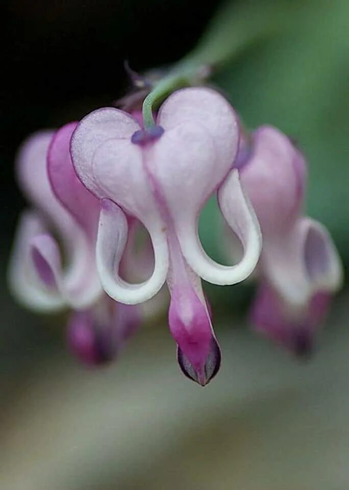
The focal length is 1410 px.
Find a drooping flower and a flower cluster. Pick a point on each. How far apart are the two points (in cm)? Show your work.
Drooping flower: at (169, 206), depth ~ 11.5 cm
Flower cluster: at (168, 205), depth ~ 11.5 cm
Gap in the image plane ~ 0.0 cm
Depth gap = 11.5 - 11.5 = 0.0 cm
Total distance = sqrt(gap in the image plane**2 + depth gap**2) = sqrt(0.0**2 + 0.0**2) = 0.0 cm
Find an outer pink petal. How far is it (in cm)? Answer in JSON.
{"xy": [71, 181], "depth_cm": 12.4}
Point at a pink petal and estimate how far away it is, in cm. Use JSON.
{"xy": [190, 320], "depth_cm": 11.4}
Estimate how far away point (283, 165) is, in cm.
13.2
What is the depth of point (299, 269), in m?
0.138
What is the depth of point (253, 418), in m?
0.167
